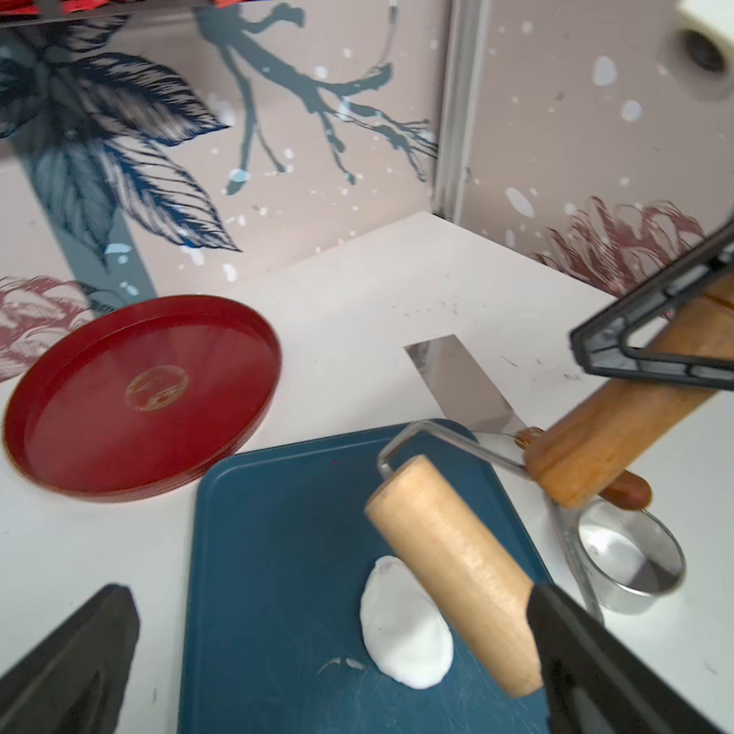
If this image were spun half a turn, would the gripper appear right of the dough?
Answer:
Yes.
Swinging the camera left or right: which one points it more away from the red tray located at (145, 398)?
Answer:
Right.
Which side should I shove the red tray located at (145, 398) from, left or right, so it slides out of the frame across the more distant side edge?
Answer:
Left.
